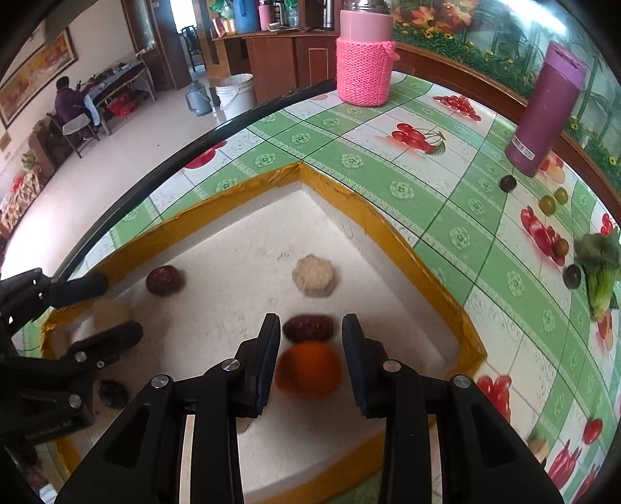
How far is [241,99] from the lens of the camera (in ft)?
4.537

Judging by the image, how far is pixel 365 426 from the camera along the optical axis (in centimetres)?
11.2

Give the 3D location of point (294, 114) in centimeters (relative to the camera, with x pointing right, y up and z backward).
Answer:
(-1.8, 18.7, -26.9)

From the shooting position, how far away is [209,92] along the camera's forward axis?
5.690 ft

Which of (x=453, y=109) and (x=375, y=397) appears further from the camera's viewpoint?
(x=453, y=109)

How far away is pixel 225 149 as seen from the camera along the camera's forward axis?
0.782ft

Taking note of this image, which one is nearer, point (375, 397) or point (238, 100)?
point (375, 397)

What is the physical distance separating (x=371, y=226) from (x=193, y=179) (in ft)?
0.614

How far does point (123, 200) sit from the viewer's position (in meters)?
0.206

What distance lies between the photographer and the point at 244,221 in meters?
0.185

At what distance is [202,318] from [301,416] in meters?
0.091

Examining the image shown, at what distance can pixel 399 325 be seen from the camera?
14.2 centimetres

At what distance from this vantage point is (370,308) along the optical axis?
149mm

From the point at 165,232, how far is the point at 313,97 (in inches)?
11.12

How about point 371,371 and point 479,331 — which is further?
point 479,331

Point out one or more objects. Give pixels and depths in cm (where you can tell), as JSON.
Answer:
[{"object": "orange", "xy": [309, 368], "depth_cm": 10.5}, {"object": "purple flask", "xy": [544, 113]}, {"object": "white foam tray", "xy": [241, 240], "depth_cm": 17.7}, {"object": "red date", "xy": [309, 327], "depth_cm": 13.2}, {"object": "leafy vegetable", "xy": [599, 268]}, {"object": "pink knitted jar", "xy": [364, 69], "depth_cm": 22.7}]

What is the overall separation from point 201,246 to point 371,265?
0.130 m

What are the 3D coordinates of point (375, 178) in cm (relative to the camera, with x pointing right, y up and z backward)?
(6.2, 7.4, -20.5)
